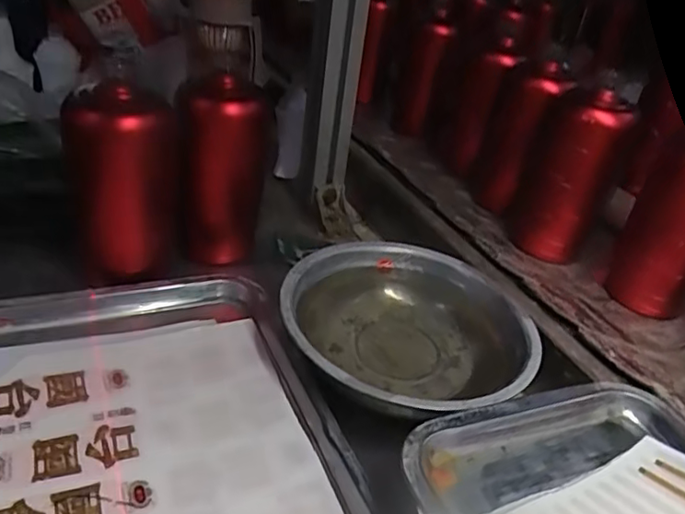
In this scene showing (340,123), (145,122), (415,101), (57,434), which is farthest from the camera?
(415,101)

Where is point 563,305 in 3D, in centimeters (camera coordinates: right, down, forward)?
(21.2, 4.6, 55.8)

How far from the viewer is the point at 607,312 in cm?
55.9

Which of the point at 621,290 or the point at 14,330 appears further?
the point at 621,290

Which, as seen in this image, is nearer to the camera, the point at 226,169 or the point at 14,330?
the point at 14,330

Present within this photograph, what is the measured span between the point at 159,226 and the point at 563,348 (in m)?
0.400

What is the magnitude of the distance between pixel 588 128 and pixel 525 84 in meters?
0.147

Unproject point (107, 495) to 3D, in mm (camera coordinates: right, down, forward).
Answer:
(-140, 142, 348)

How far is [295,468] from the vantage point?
15.07 inches

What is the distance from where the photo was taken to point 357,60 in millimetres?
703

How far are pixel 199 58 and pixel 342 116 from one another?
178mm

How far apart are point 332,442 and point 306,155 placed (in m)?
0.456

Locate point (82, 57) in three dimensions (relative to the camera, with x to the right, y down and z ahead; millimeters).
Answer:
(-311, -238, 698)

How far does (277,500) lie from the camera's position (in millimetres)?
361

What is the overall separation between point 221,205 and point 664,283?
16.98 inches

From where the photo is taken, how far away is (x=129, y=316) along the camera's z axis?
48.0cm

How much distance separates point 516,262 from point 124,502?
0.432 meters

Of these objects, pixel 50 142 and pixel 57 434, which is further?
pixel 50 142

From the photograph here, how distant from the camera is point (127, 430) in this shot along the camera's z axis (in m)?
0.387

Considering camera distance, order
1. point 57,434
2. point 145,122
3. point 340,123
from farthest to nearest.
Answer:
point 340,123
point 145,122
point 57,434

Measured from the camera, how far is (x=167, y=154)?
19.13 inches

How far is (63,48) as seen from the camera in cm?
68.5

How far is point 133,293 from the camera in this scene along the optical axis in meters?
0.487
